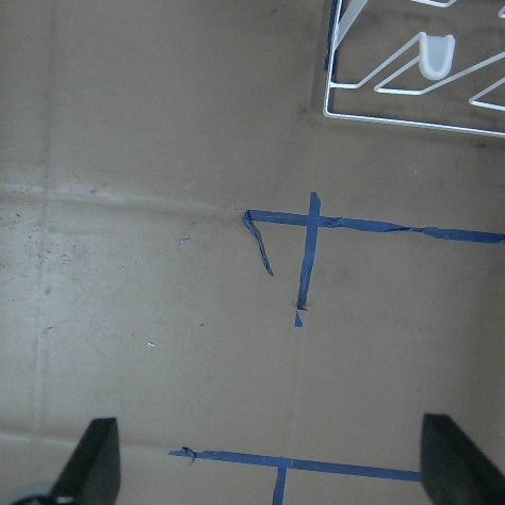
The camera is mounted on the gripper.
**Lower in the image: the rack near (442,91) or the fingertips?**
The fingertips

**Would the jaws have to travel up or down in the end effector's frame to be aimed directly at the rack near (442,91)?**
Up

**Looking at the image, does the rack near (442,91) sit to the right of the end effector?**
Yep

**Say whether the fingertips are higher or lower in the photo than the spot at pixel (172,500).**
Higher

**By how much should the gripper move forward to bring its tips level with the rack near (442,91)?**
0.30 meters

